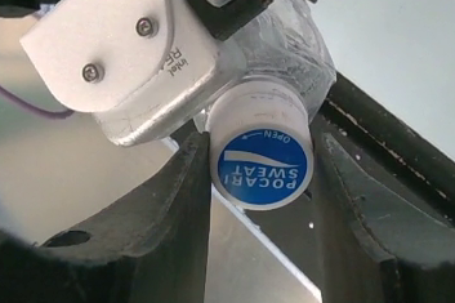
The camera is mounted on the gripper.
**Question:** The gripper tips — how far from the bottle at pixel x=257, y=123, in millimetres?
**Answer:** 21 mm

